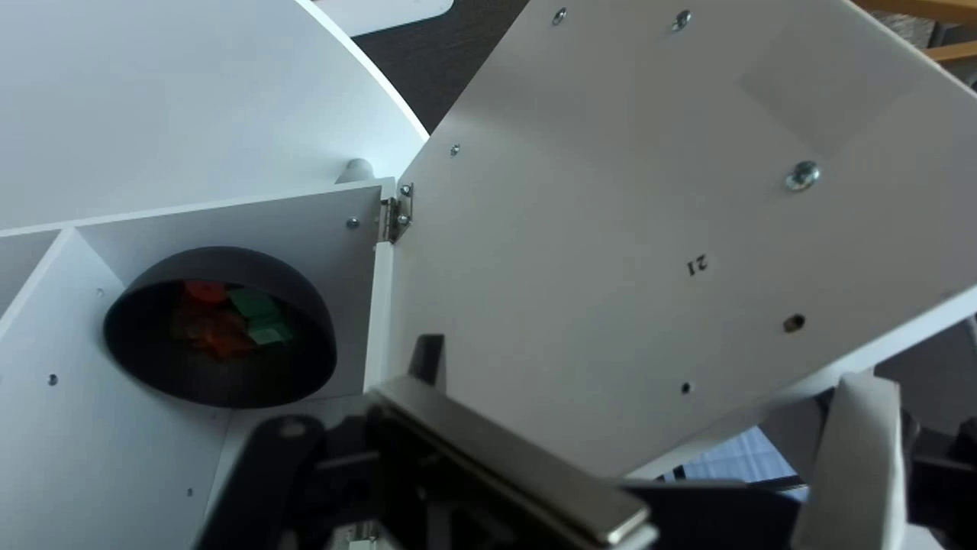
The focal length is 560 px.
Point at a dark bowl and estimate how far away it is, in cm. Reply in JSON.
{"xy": [222, 367], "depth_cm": 49.8}
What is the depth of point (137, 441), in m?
0.472
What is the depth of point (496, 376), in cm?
22.8
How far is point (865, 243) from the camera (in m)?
0.128
